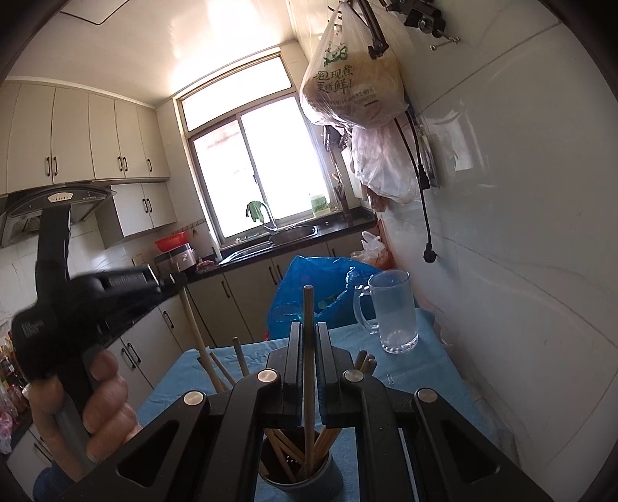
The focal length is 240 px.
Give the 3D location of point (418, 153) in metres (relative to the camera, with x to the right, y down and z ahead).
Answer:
(0.262, -0.261, 0.455)

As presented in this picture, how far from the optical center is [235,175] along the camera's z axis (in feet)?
6.608

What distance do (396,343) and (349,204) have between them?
5.159ft

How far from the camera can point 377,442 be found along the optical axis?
0.046 meters

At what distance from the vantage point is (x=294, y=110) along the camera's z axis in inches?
69.77

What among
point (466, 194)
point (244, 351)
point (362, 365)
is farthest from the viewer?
point (244, 351)

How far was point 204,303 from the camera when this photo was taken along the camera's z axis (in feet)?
5.504

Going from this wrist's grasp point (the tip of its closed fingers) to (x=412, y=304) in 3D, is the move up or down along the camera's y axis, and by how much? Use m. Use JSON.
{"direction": "down", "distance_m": 0.032}

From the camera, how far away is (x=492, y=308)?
1.117ft

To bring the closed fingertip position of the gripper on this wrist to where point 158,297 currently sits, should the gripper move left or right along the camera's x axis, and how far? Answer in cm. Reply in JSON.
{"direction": "left", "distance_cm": 13.2}

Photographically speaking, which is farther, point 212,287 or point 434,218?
point 212,287

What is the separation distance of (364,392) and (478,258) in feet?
1.430

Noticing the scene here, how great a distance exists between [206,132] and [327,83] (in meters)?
2.035

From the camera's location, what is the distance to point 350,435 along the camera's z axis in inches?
11.15

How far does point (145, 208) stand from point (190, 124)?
1.000m

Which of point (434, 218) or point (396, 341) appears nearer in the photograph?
point (396, 341)

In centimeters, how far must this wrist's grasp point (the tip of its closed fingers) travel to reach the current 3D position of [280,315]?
68.7

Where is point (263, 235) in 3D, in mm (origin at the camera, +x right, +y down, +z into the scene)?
(-361, -284, 2055)

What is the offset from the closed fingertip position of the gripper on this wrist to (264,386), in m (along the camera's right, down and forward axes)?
(-0.014, 0.003, -0.058)

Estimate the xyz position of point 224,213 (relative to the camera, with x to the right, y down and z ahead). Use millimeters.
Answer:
(-765, -519, 2139)

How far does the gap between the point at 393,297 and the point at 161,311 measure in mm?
1446

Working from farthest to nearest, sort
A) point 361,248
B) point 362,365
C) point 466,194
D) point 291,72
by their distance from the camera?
point 291,72, point 361,248, point 466,194, point 362,365

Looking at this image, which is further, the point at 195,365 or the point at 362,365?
the point at 195,365

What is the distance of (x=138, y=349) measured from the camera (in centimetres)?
102.8

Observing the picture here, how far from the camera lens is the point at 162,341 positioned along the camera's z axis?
123.6 cm

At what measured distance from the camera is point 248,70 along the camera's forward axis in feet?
5.473

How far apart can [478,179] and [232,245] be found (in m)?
2.027
